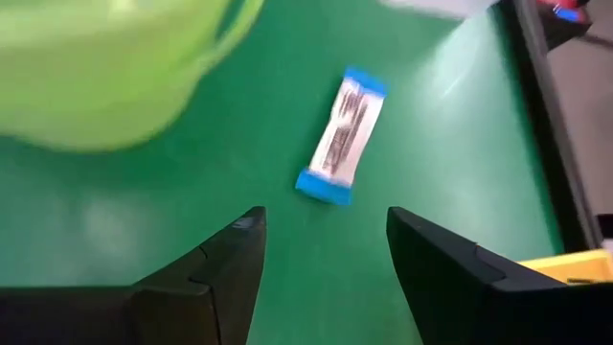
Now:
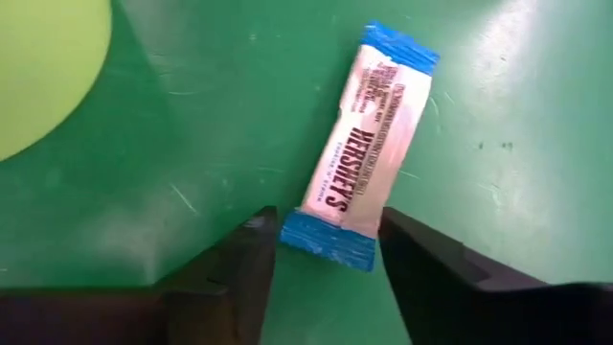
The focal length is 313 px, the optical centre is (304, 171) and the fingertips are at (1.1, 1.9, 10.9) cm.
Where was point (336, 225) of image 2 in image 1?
[328, 181]
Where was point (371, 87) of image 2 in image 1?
[348, 104]
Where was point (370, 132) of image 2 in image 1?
[349, 129]
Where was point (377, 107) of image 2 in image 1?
[352, 116]
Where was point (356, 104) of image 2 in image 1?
[340, 113]
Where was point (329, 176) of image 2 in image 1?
[324, 153]
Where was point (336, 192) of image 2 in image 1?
[328, 162]
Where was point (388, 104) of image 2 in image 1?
[357, 115]
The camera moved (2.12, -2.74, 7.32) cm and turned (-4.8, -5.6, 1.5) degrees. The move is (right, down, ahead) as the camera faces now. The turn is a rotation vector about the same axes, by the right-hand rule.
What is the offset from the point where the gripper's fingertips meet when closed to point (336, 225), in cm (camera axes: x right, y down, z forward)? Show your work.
Match in image 1: (328, 181)
Lens distortion: small
Corrected for the turn = (328, 181) rotated by (4.8, 5.6, -1.5) degrees = (359, 154)
Parallax in y = 154 − 225 = -71 px
Pixels from centre = 154 − 171 = -17 px
Depth = (focal length × move down − pixels from centre × move ahead) ÷ parallax = (313 × (-2.74) − (-17) × 7.32) ÷ (-71) = (-857.62 − (-124.44)) ÷ (-71) = -733.18 ÷ (-71) = 10.3 cm
Right of the camera = (x − centre x) × depth ÷ focal length = (336 − 304) × 10.3 ÷ 313 = 1.1 cm
Down from the camera = (y − centre y) × depth ÷ focal length = (225 − 171) × 10.3 ÷ 313 = 1.8 cm
Offset = (right, down, depth) − fingertips = (1.1, 1.8, 10.3) − (1.1, 1.9, 10.9) = (0.0, -0.1, -0.6) cm
If I closed now, would that point be between the fingertips? yes
